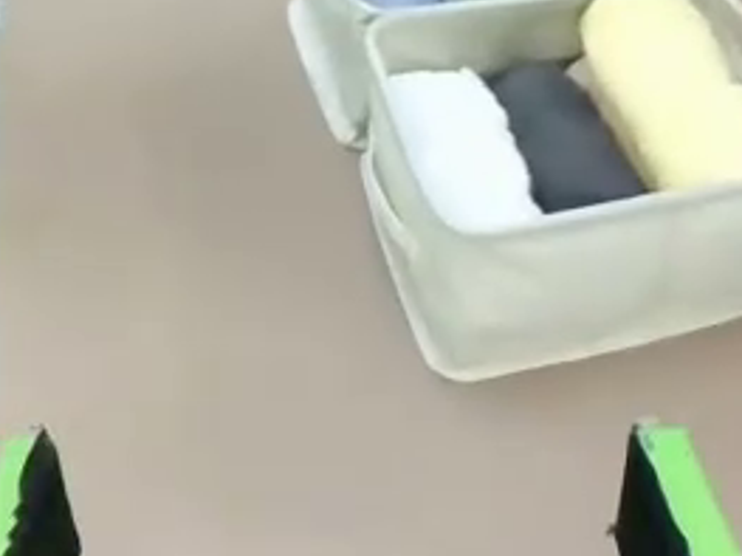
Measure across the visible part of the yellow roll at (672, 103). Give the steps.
Physical size ≈ 9.0 cm
Edge pixels: (622, 143), (725, 63)
Size in pixels = sqrt((725 - 622)^2 + (143 - 63)^2) = 130 px
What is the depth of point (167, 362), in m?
0.654
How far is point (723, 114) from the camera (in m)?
0.634
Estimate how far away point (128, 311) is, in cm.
68.5
